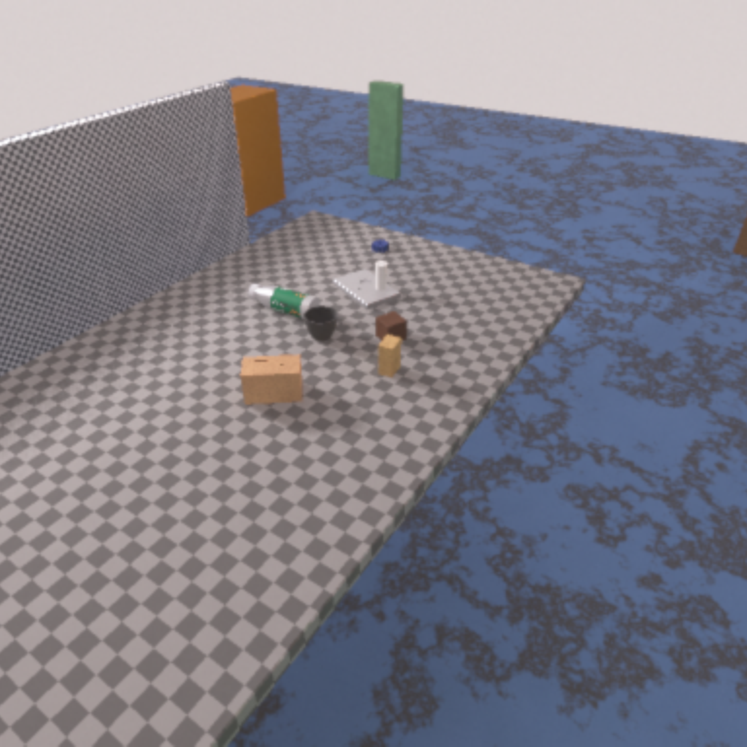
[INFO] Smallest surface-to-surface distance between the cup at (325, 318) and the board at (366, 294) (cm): 9.1
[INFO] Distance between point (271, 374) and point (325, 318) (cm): 22.4
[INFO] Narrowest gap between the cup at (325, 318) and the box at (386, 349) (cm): 11.1
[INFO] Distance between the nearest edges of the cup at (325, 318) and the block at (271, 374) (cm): 10.8
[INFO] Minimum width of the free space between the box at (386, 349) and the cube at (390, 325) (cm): 4.9
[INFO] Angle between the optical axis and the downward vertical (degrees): 53
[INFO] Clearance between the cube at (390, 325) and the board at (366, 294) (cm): 8.3
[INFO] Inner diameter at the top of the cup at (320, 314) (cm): 5.6
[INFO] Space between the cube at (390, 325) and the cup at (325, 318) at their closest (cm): 6.5
